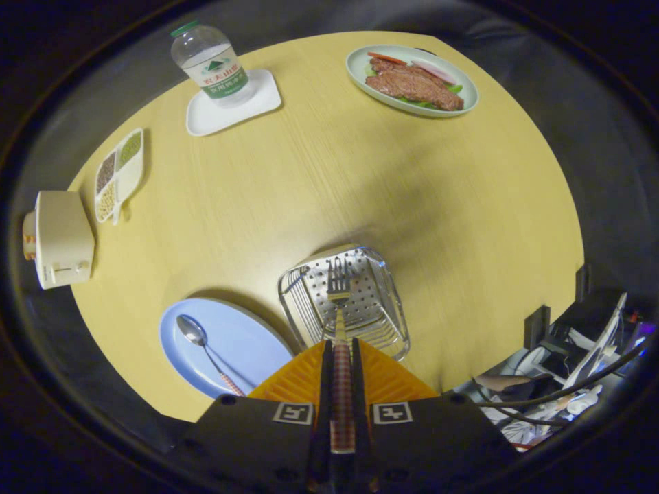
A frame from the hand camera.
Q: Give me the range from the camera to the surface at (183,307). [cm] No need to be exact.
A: 22 cm
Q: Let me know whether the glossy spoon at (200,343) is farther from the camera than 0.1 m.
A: yes
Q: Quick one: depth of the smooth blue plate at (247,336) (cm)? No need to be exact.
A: 23 cm
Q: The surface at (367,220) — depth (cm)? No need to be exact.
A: 24 cm
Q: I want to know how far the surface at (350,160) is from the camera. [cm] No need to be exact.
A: 24 cm
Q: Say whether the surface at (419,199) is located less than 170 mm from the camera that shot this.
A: no
